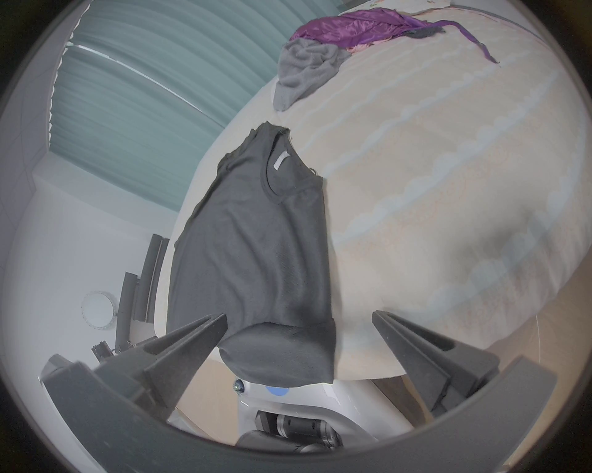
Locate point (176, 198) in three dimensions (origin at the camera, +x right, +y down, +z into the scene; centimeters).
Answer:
(-179.2, -57.7, 202.8)

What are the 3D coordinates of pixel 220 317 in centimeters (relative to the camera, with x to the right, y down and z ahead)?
(-4.6, 4.9, 8.5)

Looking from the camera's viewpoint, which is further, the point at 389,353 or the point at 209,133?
the point at 209,133

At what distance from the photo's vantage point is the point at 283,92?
304 mm

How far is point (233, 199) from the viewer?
30.4 cm

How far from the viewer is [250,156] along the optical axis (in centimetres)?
32.9

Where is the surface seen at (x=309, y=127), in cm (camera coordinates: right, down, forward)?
(2.3, -17.4, 22.5)

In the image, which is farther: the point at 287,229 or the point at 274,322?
the point at 287,229

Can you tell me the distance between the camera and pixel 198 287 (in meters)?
0.29

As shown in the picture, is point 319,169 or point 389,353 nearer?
point 389,353

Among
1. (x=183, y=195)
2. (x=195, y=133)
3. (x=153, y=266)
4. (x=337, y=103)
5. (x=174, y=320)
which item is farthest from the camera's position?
(x=183, y=195)

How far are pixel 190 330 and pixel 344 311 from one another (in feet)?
0.33

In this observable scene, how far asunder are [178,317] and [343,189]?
0.49m

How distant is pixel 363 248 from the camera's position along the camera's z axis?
118 mm

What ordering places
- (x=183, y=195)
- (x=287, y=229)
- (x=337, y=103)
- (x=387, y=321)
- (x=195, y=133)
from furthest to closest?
(x=183, y=195) → (x=195, y=133) → (x=337, y=103) → (x=287, y=229) → (x=387, y=321)

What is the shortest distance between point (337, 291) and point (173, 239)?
3.190 feet

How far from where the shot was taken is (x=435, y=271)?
8.0 centimetres

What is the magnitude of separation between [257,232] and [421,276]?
7.26 inches

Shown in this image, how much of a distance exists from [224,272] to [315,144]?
23.0 centimetres

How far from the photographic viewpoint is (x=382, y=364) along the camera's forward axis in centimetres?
8.6

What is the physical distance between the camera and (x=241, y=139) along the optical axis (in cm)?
47.8

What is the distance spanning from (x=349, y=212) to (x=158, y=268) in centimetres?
251.4

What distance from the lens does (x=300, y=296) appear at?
0.13 metres
